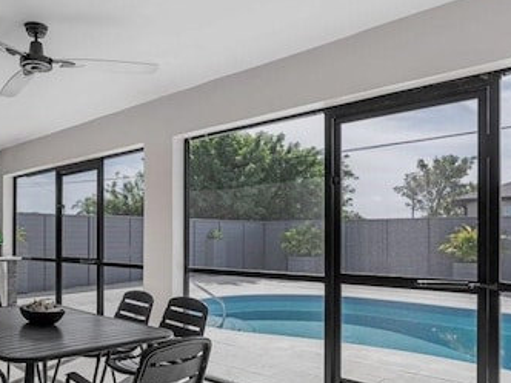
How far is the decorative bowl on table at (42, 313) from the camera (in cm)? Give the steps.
Endpoints: (22, 316), (64, 309)
True size ≈ 26.4 cm
Size in pixels = √((64 - 22)² + (316 - 309)²) = 43 px
Focal length ≈ 490 px
Depth = focal length · true size / size in pixels = 490 · 26.4 / 43 = 300.8 cm
